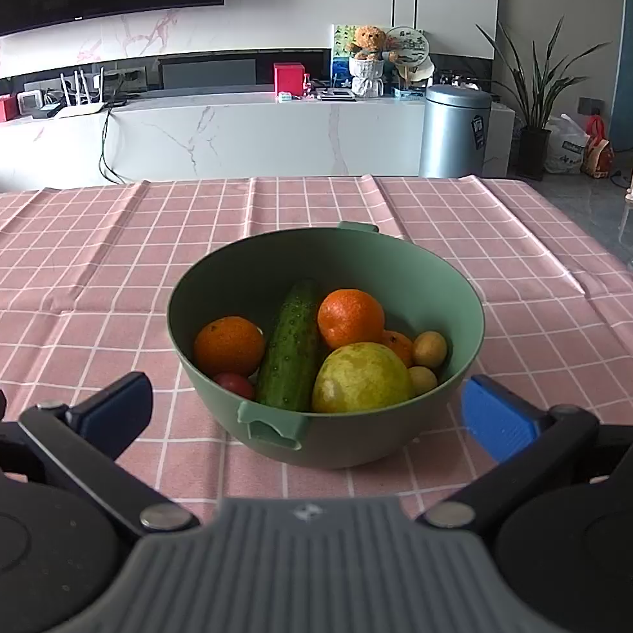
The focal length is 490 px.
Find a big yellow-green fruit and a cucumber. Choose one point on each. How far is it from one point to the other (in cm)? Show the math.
Big yellow-green fruit: pixel (361, 376), depth: about 26.6 cm
Cucumber: pixel (289, 364), depth: about 29.2 cm
Gap in the image plane: about 4.1 cm
Depth gap = 29.2 - 26.6 = 2.6 cm
Distance = sqrt(gap in the image plane^2 + depth gap^2) = sqrt(4.1^2 + 2.6^2) = 4.9 cm
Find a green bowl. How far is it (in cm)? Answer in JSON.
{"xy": [246, 280], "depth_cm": 36.5}
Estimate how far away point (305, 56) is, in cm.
192.8
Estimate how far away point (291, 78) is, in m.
1.846
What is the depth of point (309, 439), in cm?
22.3
